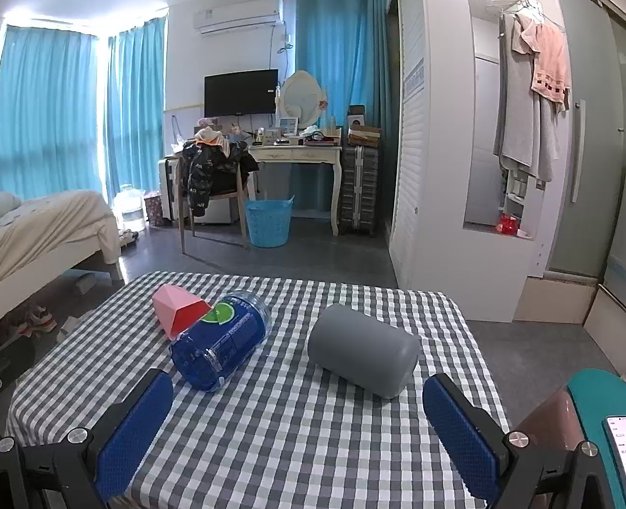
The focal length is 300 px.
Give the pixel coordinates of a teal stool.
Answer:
[594,401]

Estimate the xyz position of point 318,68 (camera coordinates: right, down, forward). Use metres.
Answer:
(0.064, -1.684, 2.346)

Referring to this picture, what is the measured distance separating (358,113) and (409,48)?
3.441 feet

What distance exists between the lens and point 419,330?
0.39 meters

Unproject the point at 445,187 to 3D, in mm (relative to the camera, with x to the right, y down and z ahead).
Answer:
(525, -276, 1098)

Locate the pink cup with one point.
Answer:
(177, 310)

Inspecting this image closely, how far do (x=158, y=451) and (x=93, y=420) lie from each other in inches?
3.46

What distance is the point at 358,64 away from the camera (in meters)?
2.27

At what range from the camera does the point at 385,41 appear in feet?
6.86

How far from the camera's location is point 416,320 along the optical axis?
1.346 ft

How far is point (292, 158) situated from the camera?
7.402 feet

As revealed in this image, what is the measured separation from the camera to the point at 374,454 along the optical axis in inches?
8.38

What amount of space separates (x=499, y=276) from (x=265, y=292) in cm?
116.5

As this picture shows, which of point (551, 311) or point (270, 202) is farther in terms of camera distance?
point (270, 202)

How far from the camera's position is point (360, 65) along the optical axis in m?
2.27

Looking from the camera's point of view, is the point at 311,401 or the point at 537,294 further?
the point at 537,294

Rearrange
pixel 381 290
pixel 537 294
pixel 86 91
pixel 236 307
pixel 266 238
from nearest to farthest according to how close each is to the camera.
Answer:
pixel 236 307
pixel 381 290
pixel 537 294
pixel 266 238
pixel 86 91

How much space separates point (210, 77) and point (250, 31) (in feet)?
1.99

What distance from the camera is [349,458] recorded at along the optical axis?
210 mm

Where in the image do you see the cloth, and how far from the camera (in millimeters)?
(299, 446), 221 millimeters
